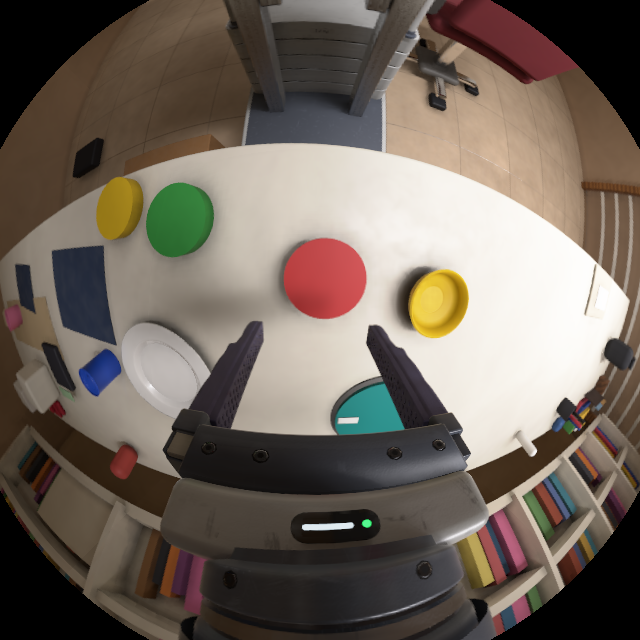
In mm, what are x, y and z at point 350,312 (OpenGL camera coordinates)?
(42, 10, -302)

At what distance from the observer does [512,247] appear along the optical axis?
0.267 m

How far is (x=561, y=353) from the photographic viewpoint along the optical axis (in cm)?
38.3

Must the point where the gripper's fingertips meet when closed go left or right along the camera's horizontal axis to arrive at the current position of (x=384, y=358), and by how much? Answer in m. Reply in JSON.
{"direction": "right", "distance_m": 0.043}

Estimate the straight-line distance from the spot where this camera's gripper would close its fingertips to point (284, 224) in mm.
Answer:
160

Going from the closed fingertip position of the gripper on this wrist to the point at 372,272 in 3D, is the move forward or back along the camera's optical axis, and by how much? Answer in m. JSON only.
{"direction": "forward", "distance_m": 0.113}

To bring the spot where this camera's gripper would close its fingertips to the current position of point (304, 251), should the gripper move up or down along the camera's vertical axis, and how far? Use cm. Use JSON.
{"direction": "up", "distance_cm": 8.9}

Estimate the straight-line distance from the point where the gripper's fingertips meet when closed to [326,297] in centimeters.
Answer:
10.5

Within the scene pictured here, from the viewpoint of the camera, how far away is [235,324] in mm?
301

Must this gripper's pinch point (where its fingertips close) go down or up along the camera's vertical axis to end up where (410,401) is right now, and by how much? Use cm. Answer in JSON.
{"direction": "down", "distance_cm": 2.7}

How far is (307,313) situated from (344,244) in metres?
0.096

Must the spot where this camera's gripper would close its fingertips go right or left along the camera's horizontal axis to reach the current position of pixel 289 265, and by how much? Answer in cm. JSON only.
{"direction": "left", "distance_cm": 3.2}

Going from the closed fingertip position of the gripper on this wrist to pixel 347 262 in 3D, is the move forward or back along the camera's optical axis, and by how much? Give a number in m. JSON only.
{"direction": "forward", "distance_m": 0.082}

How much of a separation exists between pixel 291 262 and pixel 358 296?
0.299 feet

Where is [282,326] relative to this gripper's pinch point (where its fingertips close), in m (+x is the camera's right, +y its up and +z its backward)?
(-0.050, 0.001, -0.138)

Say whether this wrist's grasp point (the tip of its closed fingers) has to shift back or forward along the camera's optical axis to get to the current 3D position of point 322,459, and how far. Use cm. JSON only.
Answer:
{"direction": "back", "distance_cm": 11.8}

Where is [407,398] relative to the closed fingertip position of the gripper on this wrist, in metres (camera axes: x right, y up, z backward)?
(0.044, -0.027, 0.076)

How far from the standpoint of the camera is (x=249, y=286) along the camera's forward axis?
11.08 inches

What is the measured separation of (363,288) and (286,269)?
3.77 inches

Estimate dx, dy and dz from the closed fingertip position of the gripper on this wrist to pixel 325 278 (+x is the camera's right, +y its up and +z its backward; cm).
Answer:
(1.0, 5.9, -8.8)
